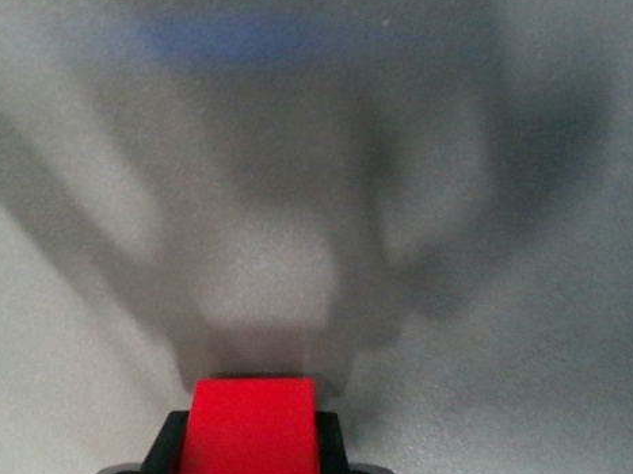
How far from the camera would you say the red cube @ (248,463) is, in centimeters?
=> Its depth is about 12.5 cm.
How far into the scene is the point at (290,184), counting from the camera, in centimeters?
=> Somewhere near 12.0 cm.
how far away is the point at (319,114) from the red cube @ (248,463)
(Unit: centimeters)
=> That's roughly 8.4 cm.
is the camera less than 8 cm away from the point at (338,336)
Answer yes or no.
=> No
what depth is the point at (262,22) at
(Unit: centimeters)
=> 10.1 cm, roughly.
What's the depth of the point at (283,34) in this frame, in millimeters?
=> Around 102 mm.
